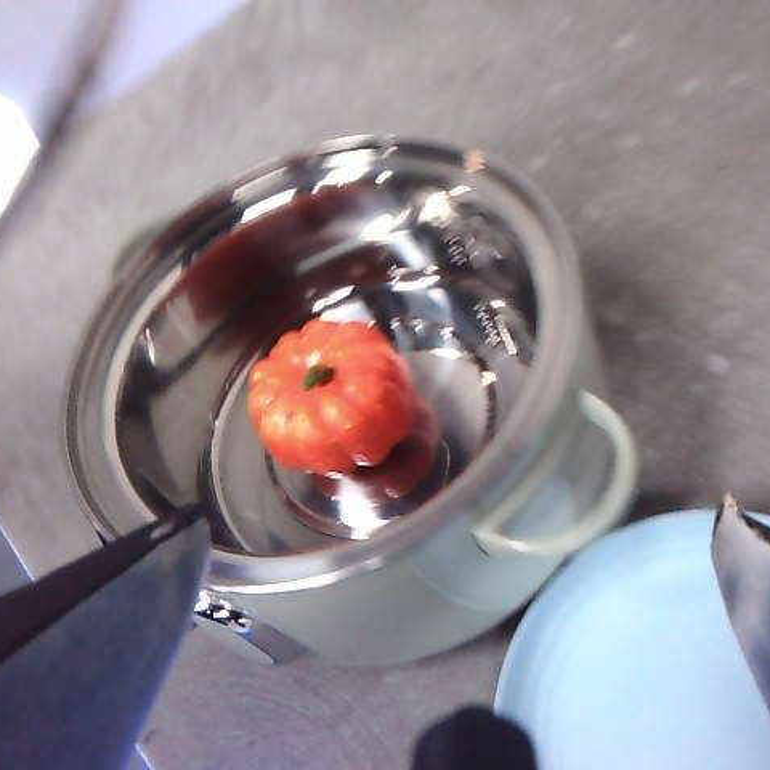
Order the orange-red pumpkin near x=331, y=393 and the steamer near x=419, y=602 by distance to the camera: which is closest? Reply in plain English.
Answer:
For the orange-red pumpkin near x=331, y=393 versus the steamer near x=419, y=602, closer to the camera is the steamer.
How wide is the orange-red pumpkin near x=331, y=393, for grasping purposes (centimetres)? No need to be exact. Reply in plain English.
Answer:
The orange-red pumpkin near x=331, y=393 measures 8 cm across.
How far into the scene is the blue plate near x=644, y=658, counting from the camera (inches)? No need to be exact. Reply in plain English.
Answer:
The camera sees the blue plate near x=644, y=658 at a depth of 13 in.
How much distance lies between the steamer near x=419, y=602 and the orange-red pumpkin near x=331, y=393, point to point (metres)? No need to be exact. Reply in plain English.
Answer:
Taking depth into account, the steamer near x=419, y=602 and the orange-red pumpkin near x=331, y=393 are 0.10 m apart.
